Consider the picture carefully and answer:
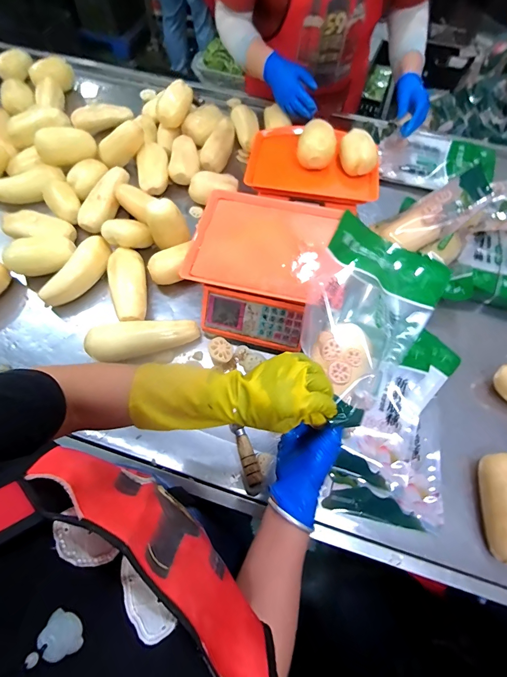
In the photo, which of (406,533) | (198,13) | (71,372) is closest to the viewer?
(71,372)

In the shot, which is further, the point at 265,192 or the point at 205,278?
the point at 265,192

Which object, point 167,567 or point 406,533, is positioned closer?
point 167,567

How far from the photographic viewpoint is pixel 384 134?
879 millimetres

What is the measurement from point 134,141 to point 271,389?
0.756 m

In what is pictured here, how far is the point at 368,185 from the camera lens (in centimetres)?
68.2

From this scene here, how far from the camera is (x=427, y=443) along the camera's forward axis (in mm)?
572

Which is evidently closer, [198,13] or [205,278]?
[205,278]

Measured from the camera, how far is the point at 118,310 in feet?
2.016

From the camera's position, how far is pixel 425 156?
2.774 ft

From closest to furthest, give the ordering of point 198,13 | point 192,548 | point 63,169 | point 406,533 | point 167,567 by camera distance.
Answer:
point 167,567, point 192,548, point 406,533, point 63,169, point 198,13

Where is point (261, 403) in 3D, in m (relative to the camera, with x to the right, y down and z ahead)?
(0.008, 0.071, 0.346)

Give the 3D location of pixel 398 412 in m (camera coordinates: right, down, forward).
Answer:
(0.265, 0.134, 0.583)

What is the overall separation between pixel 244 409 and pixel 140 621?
0.190 m

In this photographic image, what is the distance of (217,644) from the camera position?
0.736 ft

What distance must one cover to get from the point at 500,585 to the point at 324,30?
1.173 metres

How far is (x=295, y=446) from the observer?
0.409 m

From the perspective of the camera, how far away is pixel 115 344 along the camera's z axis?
0.600 meters

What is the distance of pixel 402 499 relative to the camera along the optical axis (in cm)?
53.1

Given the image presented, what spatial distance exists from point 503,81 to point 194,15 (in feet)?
5.747

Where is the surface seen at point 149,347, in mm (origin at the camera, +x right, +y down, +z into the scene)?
(-201, 17, 617)

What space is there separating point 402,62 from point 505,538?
40.21 inches

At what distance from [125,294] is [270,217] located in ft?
1.070
